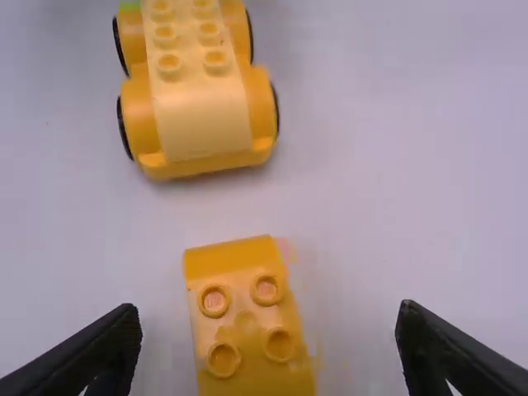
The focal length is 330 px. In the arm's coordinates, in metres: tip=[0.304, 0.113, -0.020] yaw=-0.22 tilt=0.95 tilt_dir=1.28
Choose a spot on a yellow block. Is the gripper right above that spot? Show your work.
Yellow block: pixel (250, 348)
Where the gripper would land: (267, 320)
Error right in the image ≈ -0.005 m
Error up in the image ≈ -0.008 m
Image right, in the arm's axes = (cos(yaw), sin(yaw)) = (cos(-0.22), sin(-0.22)) = (0.976, -0.218)
Image up, in the arm's axes = (-sin(yaw), cos(yaw)) = (0.218, 0.976)
Move = error right × image right + error up × image up = -0.005 × (0.976, -0.218) + (-0.008) × (0.218, 0.976) = (-0.007, -0.007) m
New position = tip + move = (0.304, 0.113) + (-0.007, -0.007) = (0.297, 0.106) m
Distance to move = √((-0.007)² + (-0.007)²) = 0.010 m
Lined up (within 0.02 m)? 0.010 < 0.02, so yes
